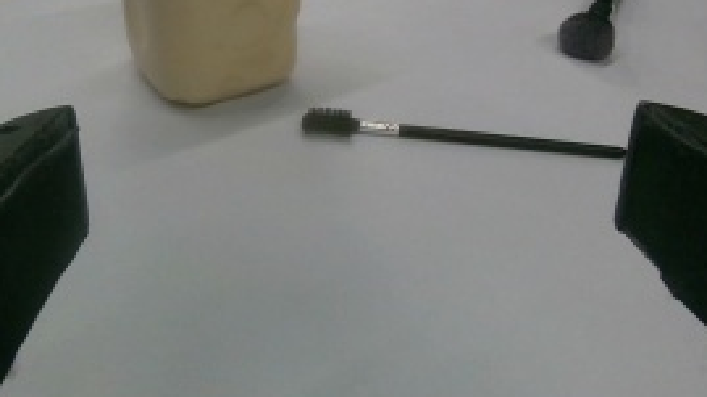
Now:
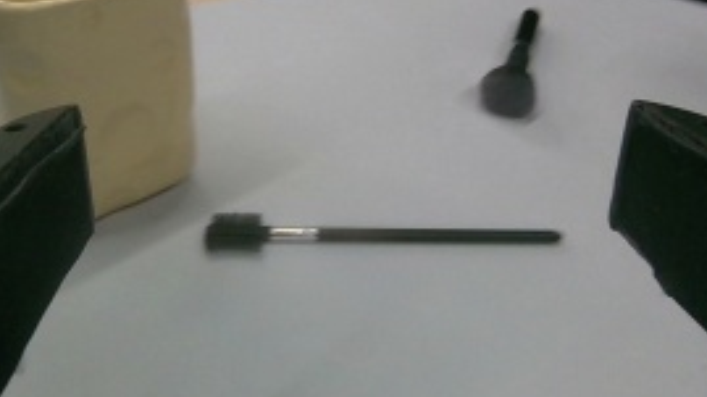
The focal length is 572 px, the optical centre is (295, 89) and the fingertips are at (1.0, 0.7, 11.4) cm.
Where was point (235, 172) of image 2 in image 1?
[329, 79]
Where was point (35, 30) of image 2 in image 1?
out of view
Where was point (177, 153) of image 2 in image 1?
[282, 54]
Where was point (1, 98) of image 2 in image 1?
out of view
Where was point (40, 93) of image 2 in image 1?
out of view
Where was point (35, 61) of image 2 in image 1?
out of view
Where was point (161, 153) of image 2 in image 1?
[269, 52]
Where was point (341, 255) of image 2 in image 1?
[421, 149]
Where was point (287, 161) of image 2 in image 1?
[376, 76]
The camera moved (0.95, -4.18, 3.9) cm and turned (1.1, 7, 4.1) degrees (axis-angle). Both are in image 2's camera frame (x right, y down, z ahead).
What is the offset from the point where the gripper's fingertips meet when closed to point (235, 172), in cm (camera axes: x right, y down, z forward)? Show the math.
Same point in image 1: (329, 79)
Lens distortion: small
Corrected for the turn = (329, 79) rotated by (-1.1, -7, -4.1) degrees = (259, 90)
Disparity in y = 90 - 172 = -82 px
Pixels from centre = 90 - 89 = 1 px
Depth = (focal length · move down - pixels from centre · move ahead) / disparity = (572 · (-4.18) - 1 · 3.9) / (-82) = (-2390.96 - 3.9) / (-82) = -2394.86 / (-82) = 29.2 cm
Right of the camera = (x - centre x) · depth / focal length = (235 - 295) · 29.2 / 572 = -3.1 cm
Down from the camera = (y - centre y) · depth / focal length = (172 - 89) · 29.2 / 572 = 4.2 cm
From the fingertips = (right, down, depth) - fingertips = (-3.1, 4.2, 29.2) - (1.0, 0.7, 11.4) = (-4.1, 3.5, 17.8) cm
Between the fingers? no
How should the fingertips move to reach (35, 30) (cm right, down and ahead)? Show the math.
Same point in image 1: out of view, so can't triangulate
Depth ≈ 20.1 cm
Right of the camera = (x - centre x) · depth / focal length = (35 - 295) · 20.1 / 572 = -9.1 cm
Down from the camera = (y - centre y) · depth / focal length = (30 - 89) · 20.1 / 572 = -2.1 cm
From the fingertips = (right, down, depth) - fingertips = (-9.1, -2.1, 20.1) - (1.0, 0.7, 11.4) = (-10.1, -2.8, 8.7) cm
Between the fingers? no
